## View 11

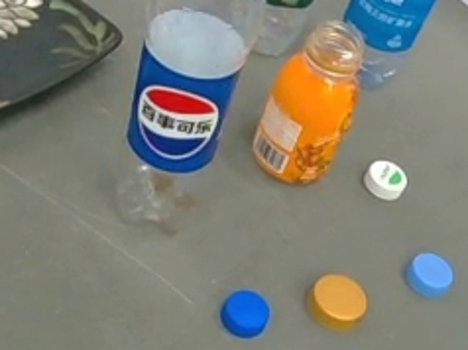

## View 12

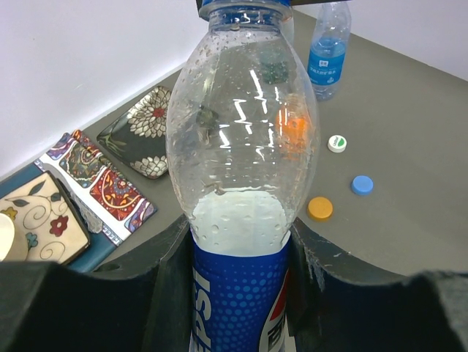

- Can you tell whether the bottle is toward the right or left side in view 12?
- Right
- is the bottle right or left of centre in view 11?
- Right
